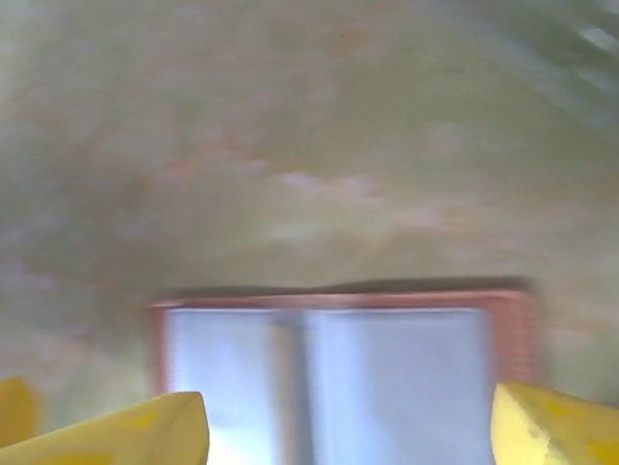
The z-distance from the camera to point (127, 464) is 7 centimeters.
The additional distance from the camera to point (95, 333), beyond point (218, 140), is 4 centimeters.
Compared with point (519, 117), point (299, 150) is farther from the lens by 4 centimeters.
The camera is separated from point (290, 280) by 21 centimeters.
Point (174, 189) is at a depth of 24 centimeters.
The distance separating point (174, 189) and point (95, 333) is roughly 8 centimeters.
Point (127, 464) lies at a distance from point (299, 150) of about 15 centimeters.
